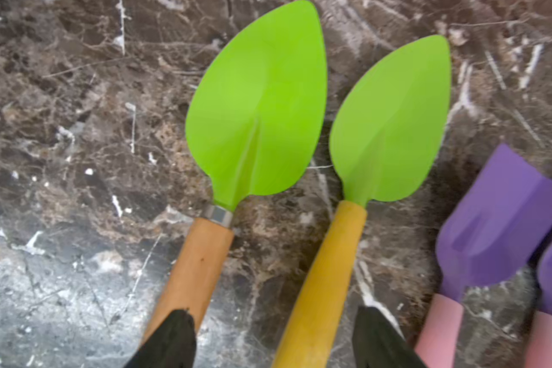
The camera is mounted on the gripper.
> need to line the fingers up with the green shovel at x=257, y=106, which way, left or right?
left
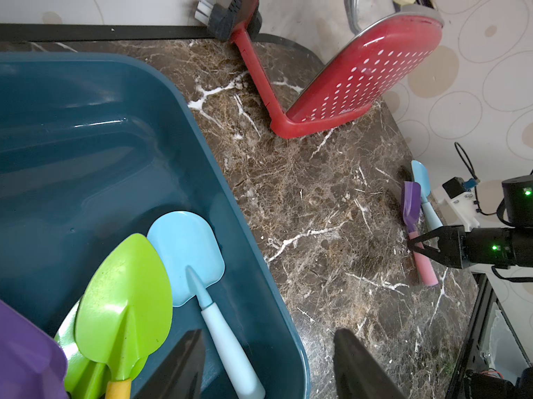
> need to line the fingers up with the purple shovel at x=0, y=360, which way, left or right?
left
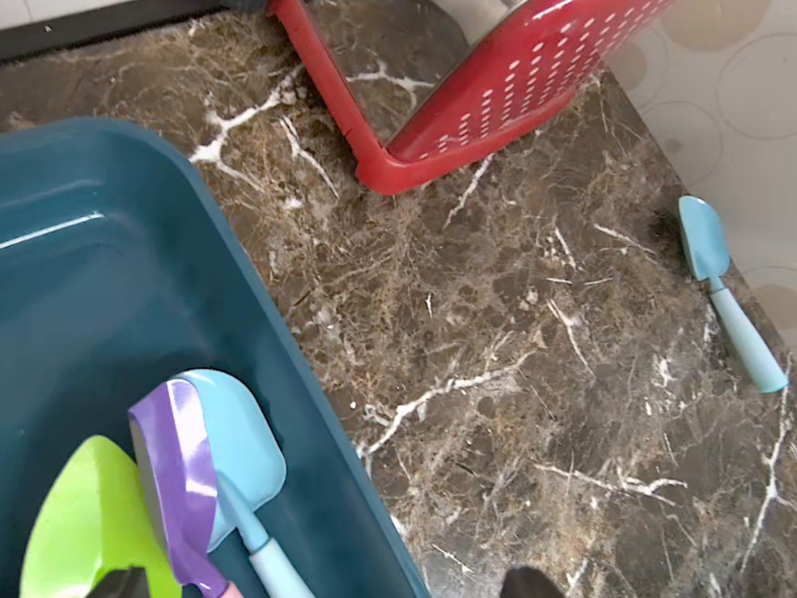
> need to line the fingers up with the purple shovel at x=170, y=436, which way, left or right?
left
